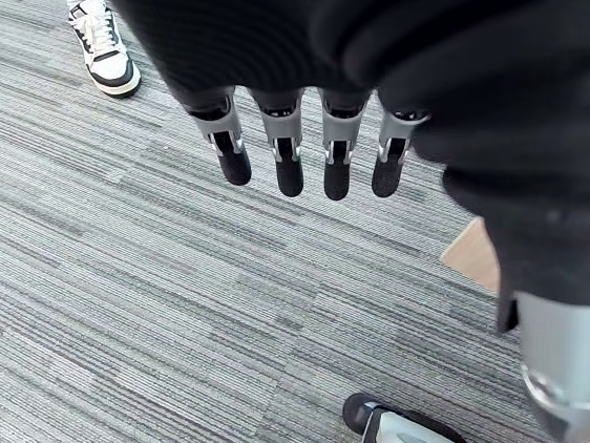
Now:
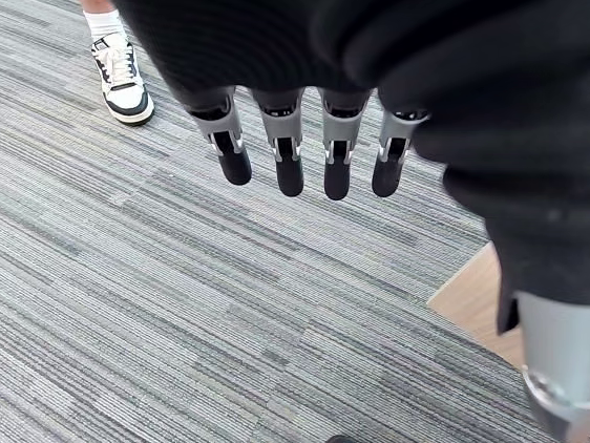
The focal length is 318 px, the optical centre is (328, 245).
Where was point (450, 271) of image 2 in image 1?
[462, 225]
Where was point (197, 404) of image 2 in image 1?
[217, 373]
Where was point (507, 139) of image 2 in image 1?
on the gripper
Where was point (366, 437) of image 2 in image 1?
[385, 393]
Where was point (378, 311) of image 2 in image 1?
[390, 271]
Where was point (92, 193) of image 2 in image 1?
[88, 172]
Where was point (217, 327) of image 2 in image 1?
[229, 297]
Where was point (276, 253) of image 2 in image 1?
[281, 220]
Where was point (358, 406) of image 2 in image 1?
[375, 365]
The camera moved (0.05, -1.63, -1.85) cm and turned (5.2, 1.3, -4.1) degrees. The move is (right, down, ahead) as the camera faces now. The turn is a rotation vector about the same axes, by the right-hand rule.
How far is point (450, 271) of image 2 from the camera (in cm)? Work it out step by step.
Same point in image 1: (462, 225)
Lens distortion: small
With the camera's turn undone = (462, 225) rotated by (-5.2, -1.3, 4.1) degrees = (454, 263)
Shift in y = 263 - 271 = -8 px, too small to triangulate
Estimated depth ~ 65.2 cm
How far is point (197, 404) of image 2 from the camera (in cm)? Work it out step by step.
Same point in image 1: (217, 373)
Lens distortion: small
With the camera's turn undone = (217, 373) rotated by (-5.2, -1.3, 4.1) degrees = (194, 400)
Shift in y = 400 - 404 = -4 px, too small to triangulate
Estimated depth ~ 51.0 cm
